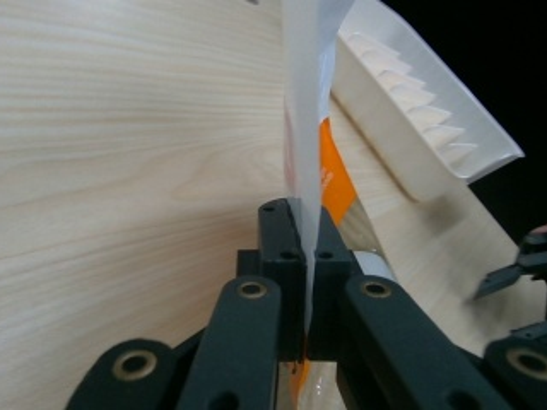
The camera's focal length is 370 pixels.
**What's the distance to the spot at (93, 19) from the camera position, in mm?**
approximately 236 millimetres

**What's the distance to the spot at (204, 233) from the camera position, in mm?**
approximately 189 millimetres

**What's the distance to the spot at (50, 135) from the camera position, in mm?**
approximately 165 millimetres

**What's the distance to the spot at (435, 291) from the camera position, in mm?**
approximately 305 millimetres

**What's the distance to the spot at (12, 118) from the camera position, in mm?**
approximately 158 millimetres

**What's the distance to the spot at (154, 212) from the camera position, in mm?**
approximately 177 millimetres

